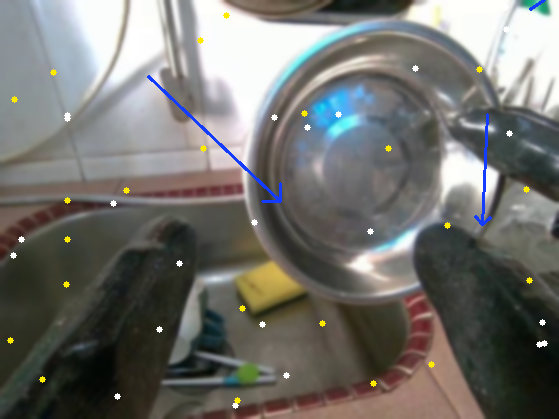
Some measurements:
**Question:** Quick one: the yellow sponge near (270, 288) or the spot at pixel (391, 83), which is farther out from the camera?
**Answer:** The yellow sponge near (270, 288) lies farther out.

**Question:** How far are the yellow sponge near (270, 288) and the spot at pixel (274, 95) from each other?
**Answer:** About 38.9 centimeters.

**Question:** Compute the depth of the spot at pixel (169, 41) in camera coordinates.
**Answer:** Around 44.7 centimeters.

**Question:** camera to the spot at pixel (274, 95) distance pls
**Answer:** Maybe 16.4 centimeters.

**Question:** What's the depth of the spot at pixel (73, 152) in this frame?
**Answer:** I'd estimate 51.5 centimeters.

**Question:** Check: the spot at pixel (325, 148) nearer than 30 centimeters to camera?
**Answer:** yes

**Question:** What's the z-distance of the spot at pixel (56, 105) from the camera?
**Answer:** The depth is 48.2 centimeters.

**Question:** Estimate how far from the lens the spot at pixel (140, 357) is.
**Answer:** It's 6.5 centimeters away.

